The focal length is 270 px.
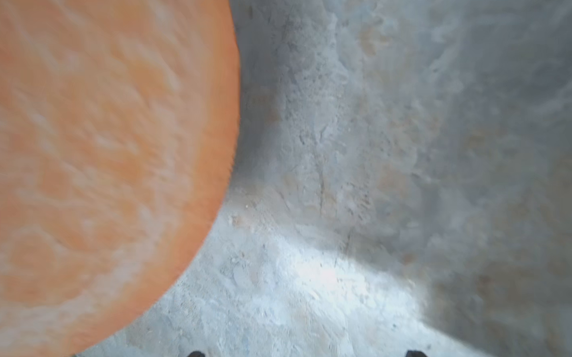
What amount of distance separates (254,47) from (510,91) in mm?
105

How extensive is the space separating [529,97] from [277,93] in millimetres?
94

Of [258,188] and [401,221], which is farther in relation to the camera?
[258,188]

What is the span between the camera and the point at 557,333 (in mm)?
77

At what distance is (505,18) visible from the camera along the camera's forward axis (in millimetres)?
80

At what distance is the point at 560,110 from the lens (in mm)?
74

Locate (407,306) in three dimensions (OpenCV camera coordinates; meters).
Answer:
(0.051, 0.050, 0.105)

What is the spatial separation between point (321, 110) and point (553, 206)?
0.09 meters

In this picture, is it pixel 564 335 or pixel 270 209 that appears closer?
pixel 564 335

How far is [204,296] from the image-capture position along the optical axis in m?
0.19

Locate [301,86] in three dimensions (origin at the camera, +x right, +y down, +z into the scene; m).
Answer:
(0.007, -0.037, 0.122)

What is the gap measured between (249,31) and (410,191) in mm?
101

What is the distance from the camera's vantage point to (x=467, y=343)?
0.304 ft

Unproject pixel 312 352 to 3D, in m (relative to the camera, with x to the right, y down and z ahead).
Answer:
(0.014, 0.087, 0.136)

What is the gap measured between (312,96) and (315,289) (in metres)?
0.09

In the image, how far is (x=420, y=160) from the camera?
0.10m

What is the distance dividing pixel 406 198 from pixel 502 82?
4.5 cm

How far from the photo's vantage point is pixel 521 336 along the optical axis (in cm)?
8.3

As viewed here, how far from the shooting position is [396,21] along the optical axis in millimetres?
97

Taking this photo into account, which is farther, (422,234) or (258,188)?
(258,188)

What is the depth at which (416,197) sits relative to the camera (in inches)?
3.89
